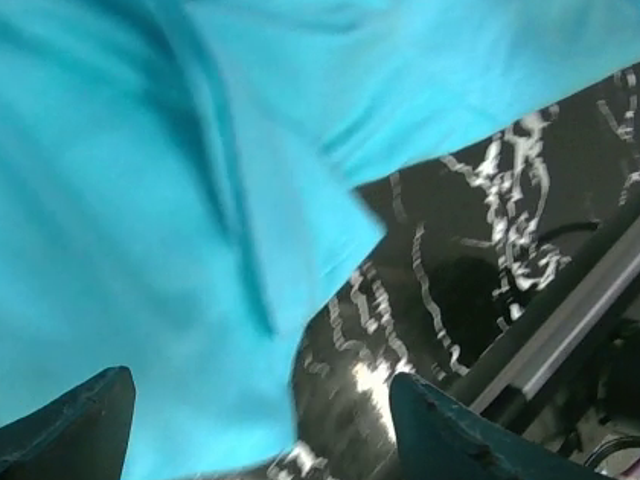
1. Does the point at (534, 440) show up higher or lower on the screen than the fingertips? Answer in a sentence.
The point at (534, 440) is lower in the frame.
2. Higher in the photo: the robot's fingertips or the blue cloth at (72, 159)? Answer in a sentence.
The blue cloth at (72, 159) is higher in the photo.
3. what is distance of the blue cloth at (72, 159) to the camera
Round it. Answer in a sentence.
It's about 18 centimetres away.
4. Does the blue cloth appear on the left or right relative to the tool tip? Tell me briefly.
Hmm, left.
